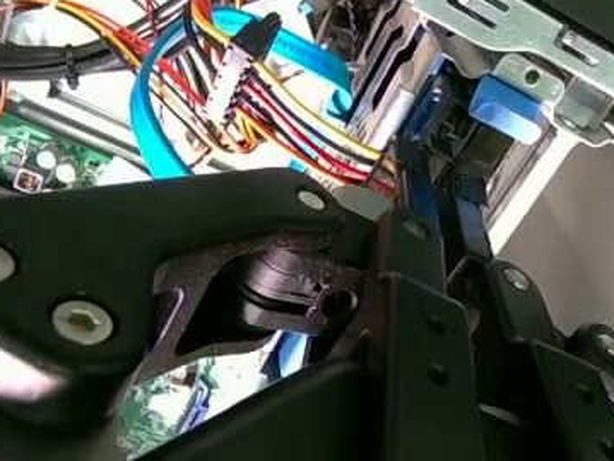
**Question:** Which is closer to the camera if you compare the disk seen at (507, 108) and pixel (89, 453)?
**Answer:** pixel (89, 453)

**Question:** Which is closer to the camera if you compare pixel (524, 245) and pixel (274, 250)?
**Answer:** pixel (274, 250)

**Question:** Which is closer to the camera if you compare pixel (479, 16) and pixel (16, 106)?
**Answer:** pixel (479, 16)

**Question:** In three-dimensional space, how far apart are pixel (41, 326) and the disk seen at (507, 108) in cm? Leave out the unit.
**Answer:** 11.3

